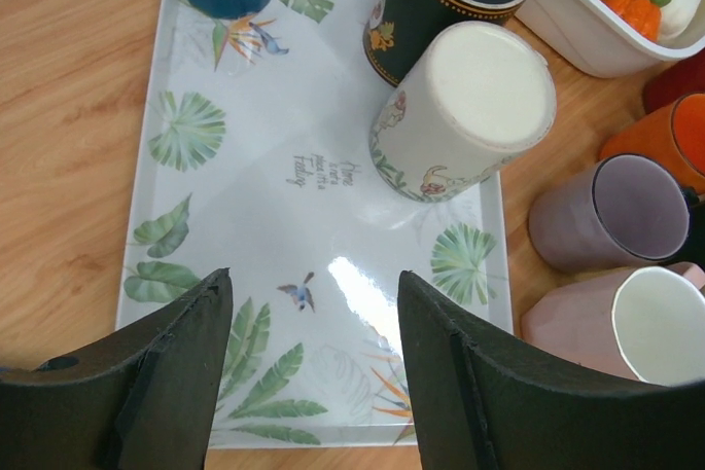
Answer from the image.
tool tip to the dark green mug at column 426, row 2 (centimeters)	27.1
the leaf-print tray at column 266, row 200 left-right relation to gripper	left
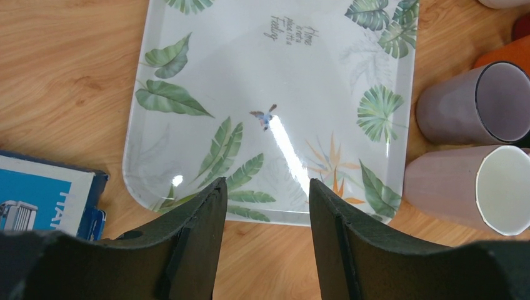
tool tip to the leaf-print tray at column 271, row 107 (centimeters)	16.3
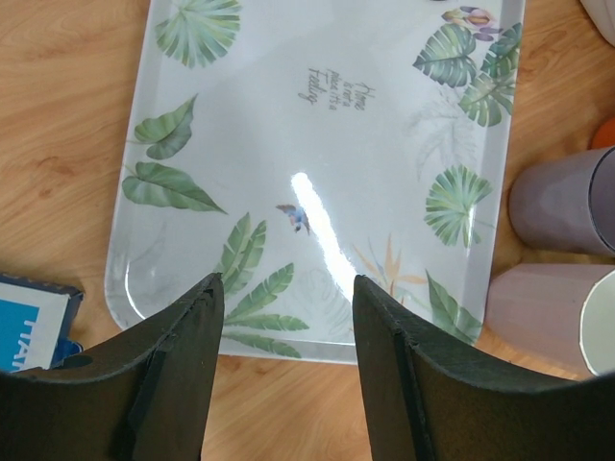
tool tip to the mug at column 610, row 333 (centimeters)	29.4
